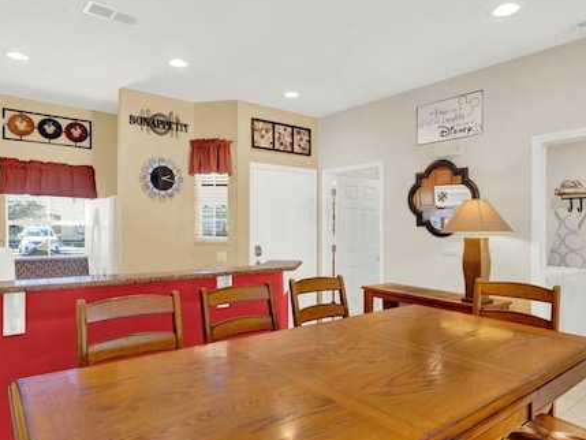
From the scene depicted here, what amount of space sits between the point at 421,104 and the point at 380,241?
1.47 meters

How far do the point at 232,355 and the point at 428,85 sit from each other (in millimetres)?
3479

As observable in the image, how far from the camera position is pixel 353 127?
4677mm

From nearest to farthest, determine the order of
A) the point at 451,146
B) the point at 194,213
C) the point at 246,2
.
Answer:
the point at 246,2 → the point at 451,146 → the point at 194,213

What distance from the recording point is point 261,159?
4582 millimetres

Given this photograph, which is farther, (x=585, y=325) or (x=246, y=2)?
(x=585, y=325)

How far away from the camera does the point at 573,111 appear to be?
9.96ft

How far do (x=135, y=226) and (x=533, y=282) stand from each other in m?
3.74

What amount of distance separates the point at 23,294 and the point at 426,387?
74.4 inches

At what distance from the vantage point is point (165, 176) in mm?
4272

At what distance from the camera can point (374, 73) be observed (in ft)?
12.0

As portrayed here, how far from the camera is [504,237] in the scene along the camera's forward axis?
11.3 feet

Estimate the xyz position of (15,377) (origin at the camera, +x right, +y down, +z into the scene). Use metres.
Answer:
(-1.38, 0.78, 1.89)

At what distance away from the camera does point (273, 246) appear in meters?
4.60

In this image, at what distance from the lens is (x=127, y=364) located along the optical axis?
1.32m

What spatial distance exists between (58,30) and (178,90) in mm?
1363

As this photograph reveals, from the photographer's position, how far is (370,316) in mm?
2024

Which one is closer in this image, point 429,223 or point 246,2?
point 246,2

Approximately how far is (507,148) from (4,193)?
4.97 m

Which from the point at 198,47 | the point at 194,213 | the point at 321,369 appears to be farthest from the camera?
the point at 194,213

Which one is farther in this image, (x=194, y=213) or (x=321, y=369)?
(x=194, y=213)

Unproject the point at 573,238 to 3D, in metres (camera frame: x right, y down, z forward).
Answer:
(3.14, 0.21, 4.50)

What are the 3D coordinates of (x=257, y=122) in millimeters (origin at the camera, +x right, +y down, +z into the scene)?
(-421, -1136, 4576)
